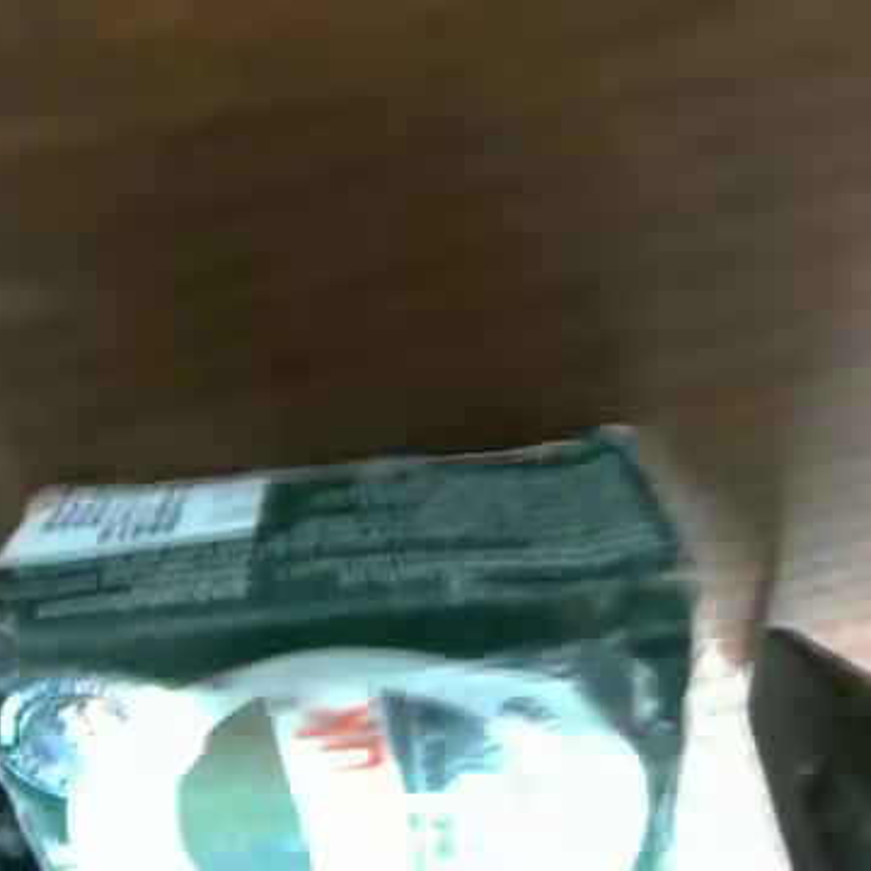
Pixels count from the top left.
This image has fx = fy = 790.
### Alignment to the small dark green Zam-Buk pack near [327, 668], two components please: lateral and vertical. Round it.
Left: 1 cm / up: 3 cm.

